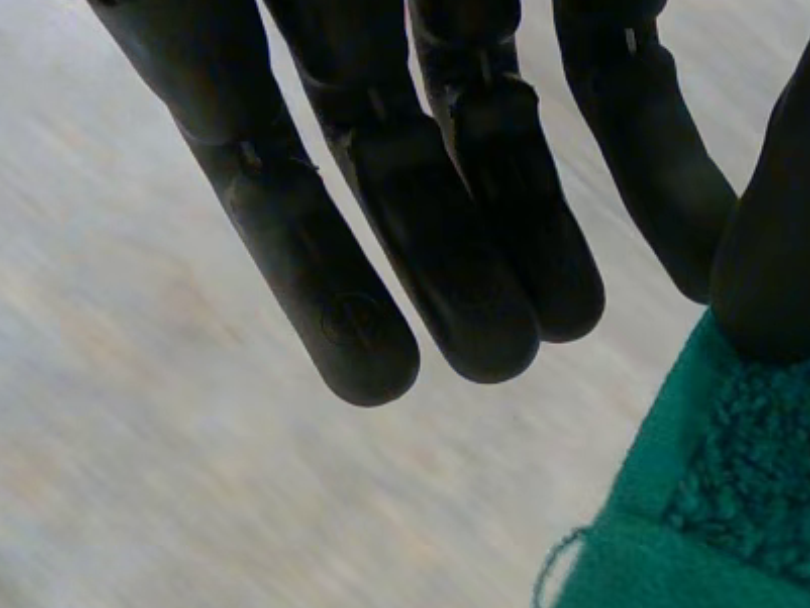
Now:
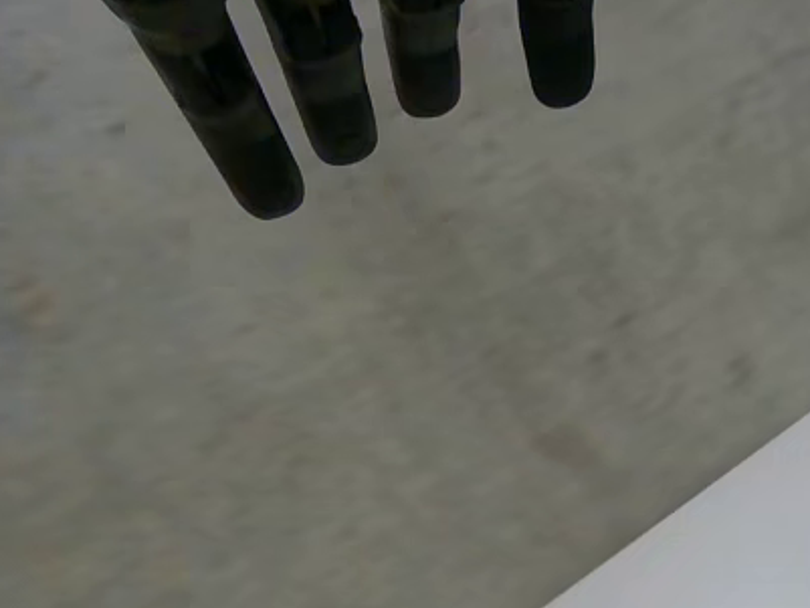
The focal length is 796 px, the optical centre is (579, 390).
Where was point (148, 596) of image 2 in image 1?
[412, 582]
